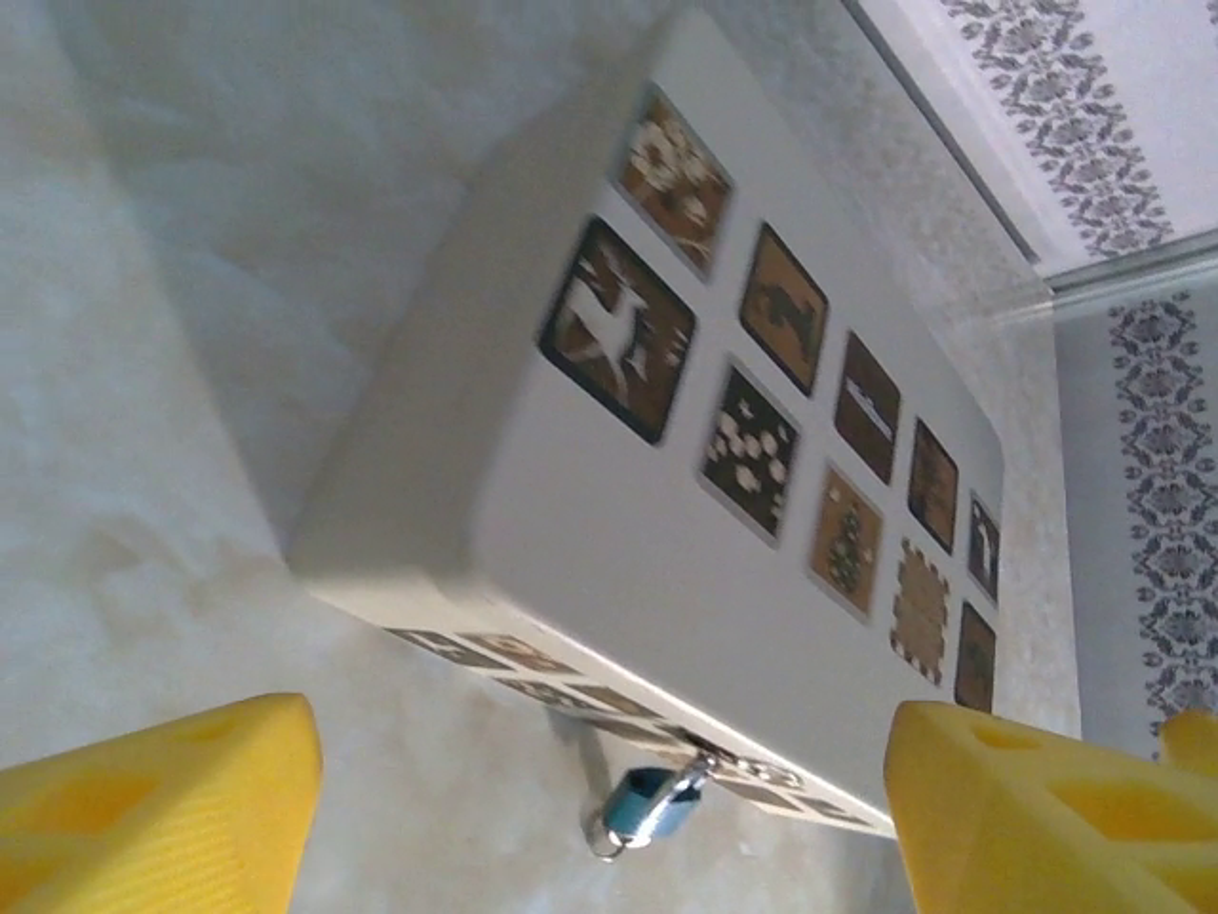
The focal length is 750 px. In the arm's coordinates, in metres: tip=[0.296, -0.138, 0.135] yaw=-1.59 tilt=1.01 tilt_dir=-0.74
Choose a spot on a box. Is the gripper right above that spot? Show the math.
Box: at (571, 476)
Spot straight below the gripper: (230, 689)
Offset right in the picture ≈ 0.029 m
Offset up in the picture ≈ 0.044 m
Picture right, in the arm's axes = (cos(yaw), sin(yaw)) = (cos(-1.59), sin(-1.59)) = (-0.019, -1.000)
Picture up, in the arm's axes = (-sin(yaw), cos(yaw)) = (1.000, -0.019)
Move = offset right · picture right + offset up · picture up = 0.029 · (-0.019, -1.000) + 0.044 · (1.000, -0.019) = (0.043, -0.030) m
Goal = tip + move = (0.296, -0.138) + (0.043, -0.030) = (0.339, -0.168) m
Distance to move = √(0.043² + (-0.030)²) = 0.052 m
Lined up (within 0.02 m)? 0.052 ≥ 0.02, so no
